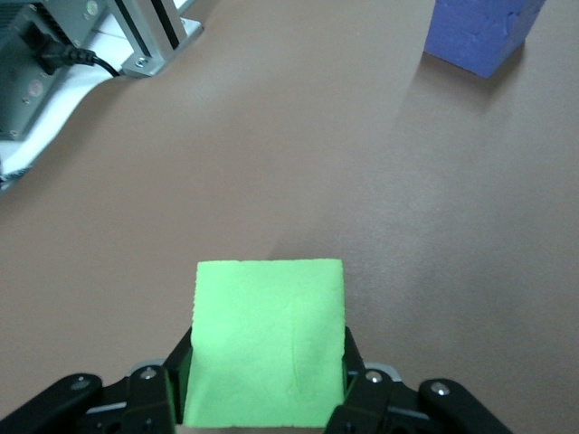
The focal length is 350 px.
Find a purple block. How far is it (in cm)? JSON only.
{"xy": [473, 33], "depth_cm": 25.8}
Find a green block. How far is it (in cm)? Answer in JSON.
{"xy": [270, 325], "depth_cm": 13.3}
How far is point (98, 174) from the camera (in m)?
0.276
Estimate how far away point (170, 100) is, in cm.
30.6
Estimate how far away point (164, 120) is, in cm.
29.5
